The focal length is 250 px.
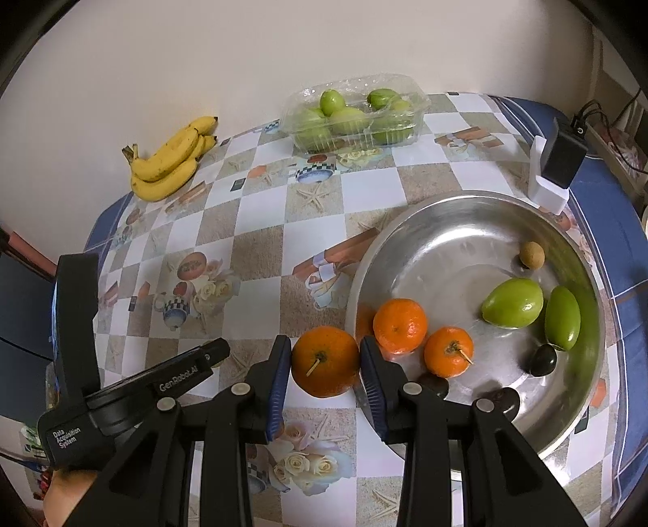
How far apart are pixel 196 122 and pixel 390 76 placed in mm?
348

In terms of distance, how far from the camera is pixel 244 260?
0.872 feet

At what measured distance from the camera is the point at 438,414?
63 mm

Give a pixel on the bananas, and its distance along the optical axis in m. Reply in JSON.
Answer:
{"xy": [170, 163], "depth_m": 0.346}

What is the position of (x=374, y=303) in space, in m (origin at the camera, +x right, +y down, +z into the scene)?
(0.040, 0.020, 0.190)

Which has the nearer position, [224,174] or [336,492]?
[336,492]

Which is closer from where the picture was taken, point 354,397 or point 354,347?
point 354,347

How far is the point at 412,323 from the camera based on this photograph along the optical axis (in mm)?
162

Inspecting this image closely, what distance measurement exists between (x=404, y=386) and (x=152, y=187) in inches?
20.13

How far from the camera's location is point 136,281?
31.9 centimetres

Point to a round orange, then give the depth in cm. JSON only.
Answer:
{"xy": [326, 361], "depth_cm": 11.3}

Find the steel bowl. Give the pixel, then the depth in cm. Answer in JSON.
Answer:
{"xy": [445, 227], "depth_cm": 20.4}

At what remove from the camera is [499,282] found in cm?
18.1

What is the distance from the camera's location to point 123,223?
1.386 ft

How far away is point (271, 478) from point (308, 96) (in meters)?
0.48

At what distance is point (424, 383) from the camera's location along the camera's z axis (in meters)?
0.15

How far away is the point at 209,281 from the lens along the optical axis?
10.58 inches

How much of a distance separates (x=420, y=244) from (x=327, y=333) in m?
0.13

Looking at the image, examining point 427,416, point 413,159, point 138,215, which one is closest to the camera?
point 427,416

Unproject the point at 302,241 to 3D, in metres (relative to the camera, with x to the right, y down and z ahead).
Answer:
(-0.021, -0.038, 0.253)

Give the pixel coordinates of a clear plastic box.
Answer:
[355,112]
